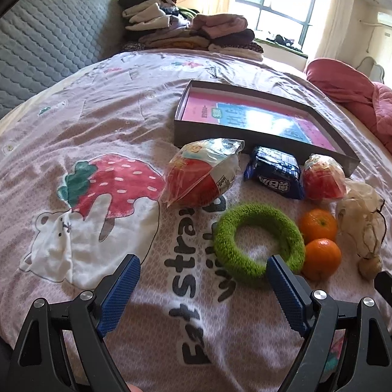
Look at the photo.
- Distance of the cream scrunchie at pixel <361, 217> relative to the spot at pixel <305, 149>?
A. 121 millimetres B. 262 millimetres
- A
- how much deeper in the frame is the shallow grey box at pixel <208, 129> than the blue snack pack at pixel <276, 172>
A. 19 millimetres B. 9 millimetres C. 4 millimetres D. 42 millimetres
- D
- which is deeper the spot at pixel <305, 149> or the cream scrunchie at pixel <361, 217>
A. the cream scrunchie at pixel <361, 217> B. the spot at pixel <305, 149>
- B
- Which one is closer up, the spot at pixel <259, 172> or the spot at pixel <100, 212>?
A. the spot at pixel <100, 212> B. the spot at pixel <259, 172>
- A
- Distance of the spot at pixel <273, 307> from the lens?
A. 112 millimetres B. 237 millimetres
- A
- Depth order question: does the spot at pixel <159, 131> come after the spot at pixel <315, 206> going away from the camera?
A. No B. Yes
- B
